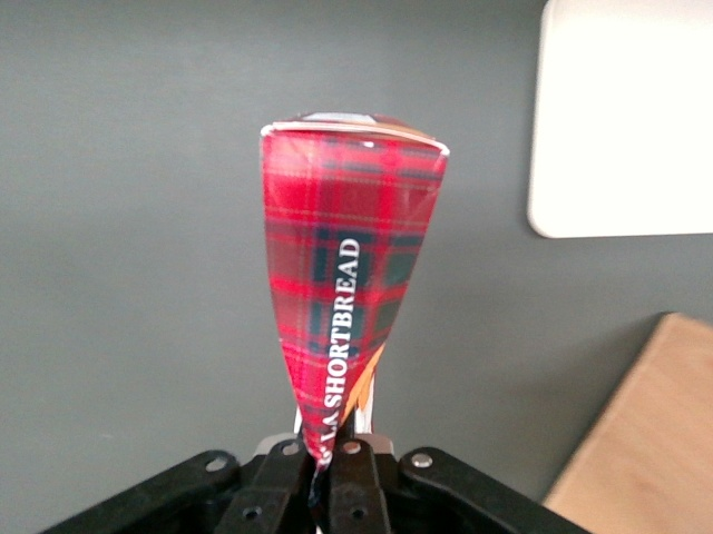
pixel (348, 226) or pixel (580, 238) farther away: Pixel (580, 238)
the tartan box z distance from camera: 0.103 m
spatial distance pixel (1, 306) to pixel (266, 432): 0.356 m
